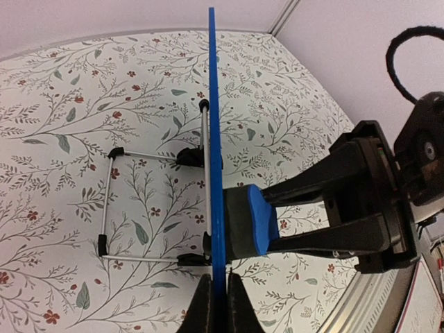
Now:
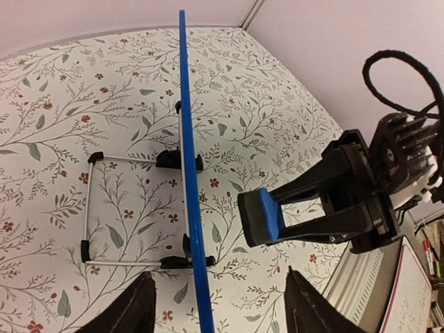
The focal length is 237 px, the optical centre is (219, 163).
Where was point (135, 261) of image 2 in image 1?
[159, 258]
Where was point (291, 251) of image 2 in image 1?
[311, 259]
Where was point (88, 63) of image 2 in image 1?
[120, 60]
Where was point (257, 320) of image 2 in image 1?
[272, 325]
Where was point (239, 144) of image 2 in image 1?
[267, 150]
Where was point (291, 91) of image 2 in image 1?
[318, 100]
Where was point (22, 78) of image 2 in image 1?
[54, 70]
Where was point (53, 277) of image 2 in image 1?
[75, 269]
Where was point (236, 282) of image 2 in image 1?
[256, 286]
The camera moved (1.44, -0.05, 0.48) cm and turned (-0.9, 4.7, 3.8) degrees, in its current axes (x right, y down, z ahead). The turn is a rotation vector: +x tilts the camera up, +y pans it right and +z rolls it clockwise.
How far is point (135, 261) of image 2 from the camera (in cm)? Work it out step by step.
In image 1: (159, 258)
Lens distortion: too large to triangulate
Estimated depth ≈ 26.3 cm
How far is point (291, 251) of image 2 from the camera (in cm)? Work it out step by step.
In image 1: (311, 259)
Lens distortion: too large to triangulate
Estimated depth ≈ 37.1 cm
